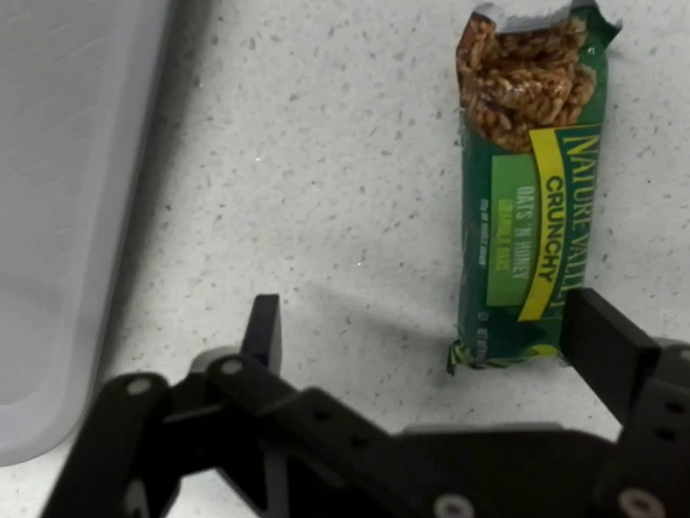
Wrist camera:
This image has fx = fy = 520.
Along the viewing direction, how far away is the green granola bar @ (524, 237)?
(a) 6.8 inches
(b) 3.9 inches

a

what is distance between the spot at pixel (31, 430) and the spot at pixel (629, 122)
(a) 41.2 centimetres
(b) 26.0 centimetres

b

